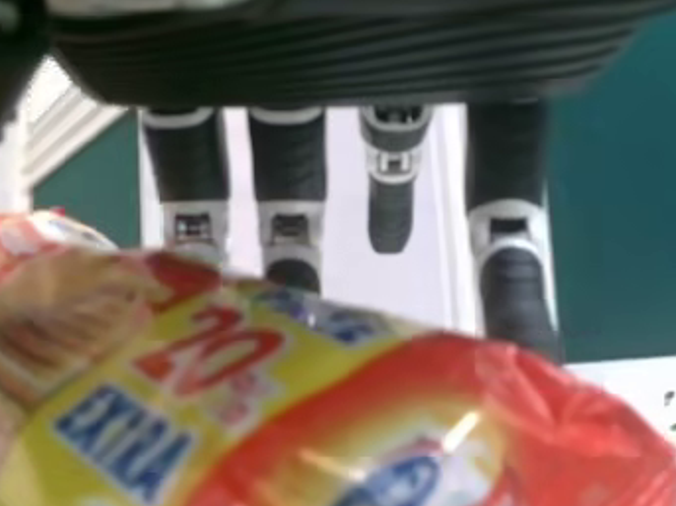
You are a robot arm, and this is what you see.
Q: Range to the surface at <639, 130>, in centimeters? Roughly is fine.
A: 53 centimeters
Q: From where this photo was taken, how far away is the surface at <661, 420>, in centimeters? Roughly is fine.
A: 41 centimeters
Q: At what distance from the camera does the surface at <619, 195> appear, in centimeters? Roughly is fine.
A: 54 centimeters
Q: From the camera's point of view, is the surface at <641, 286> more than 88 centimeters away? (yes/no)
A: No
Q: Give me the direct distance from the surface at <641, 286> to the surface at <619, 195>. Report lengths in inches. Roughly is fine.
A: 3 inches
